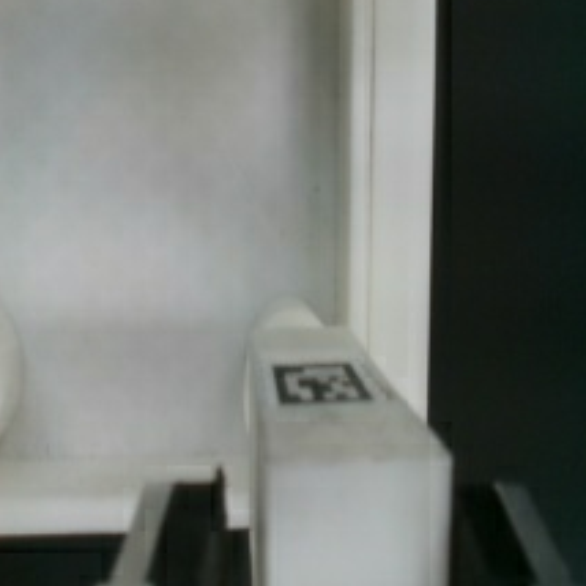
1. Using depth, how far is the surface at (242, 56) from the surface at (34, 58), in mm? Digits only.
74
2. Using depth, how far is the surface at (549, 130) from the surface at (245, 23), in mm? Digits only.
124
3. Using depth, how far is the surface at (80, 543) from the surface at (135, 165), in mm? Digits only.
84
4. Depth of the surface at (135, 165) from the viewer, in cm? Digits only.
16
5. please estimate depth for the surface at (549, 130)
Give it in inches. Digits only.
7
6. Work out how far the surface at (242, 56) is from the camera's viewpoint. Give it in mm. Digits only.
162
